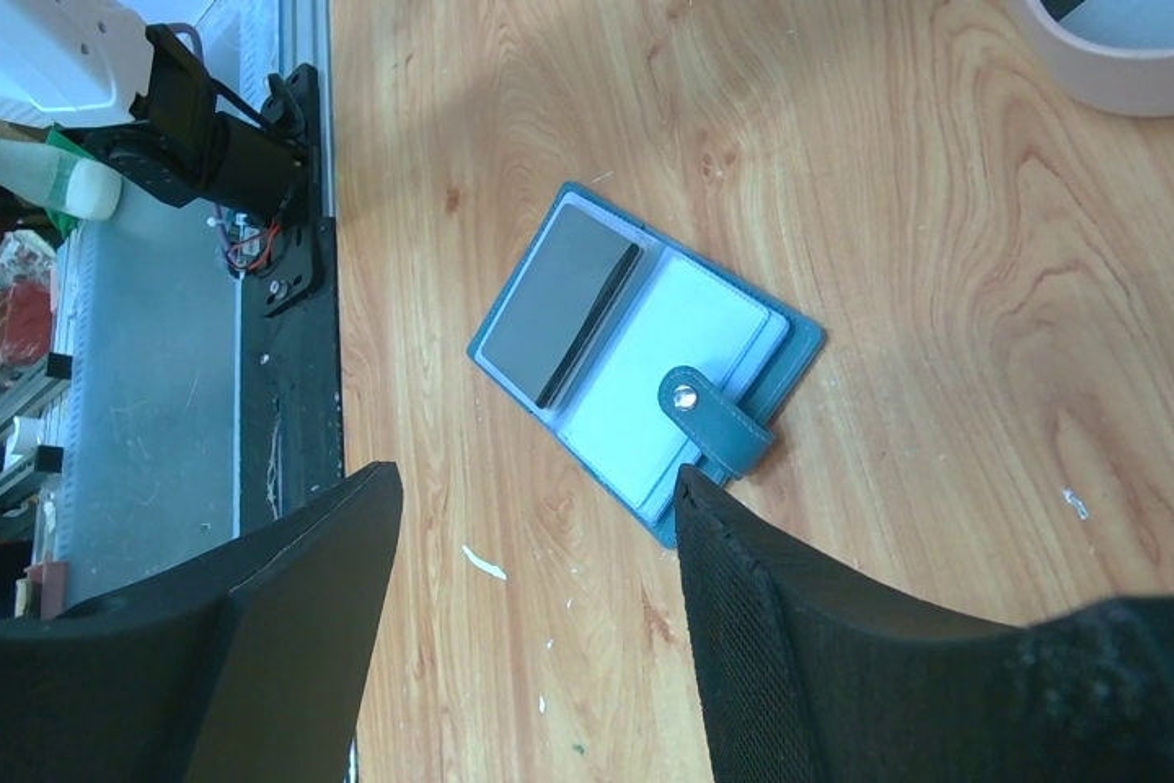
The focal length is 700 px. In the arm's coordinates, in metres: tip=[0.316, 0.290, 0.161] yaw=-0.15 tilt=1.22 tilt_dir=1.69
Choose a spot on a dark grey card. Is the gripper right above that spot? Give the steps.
Dark grey card: at (576, 273)
Spot straight below the gripper: (772, 521)
Error right in the image: about -0.079 m
Error up in the image: about 0.115 m
Image right, in the arm's axes = (cos(yaw), sin(yaw)) = (cos(-0.15), sin(-0.15)) = (0.989, -0.149)
Image up, in the arm's axes = (-sin(yaw), cos(yaw)) = (0.149, 0.989)
Move = error right * image right + error up * image up = -0.079 * (0.989, -0.149) + 0.115 * (0.149, 0.989) = (-0.061, 0.126) m
New position = tip + move = (0.316, 0.290) + (-0.061, 0.126) = (0.255, 0.416) m
Distance to move = sqrt((-0.061)^2 + 0.126^2) = 0.140 m
Lined up (within 0.02 m)? 0.140 >= 0.02, so no
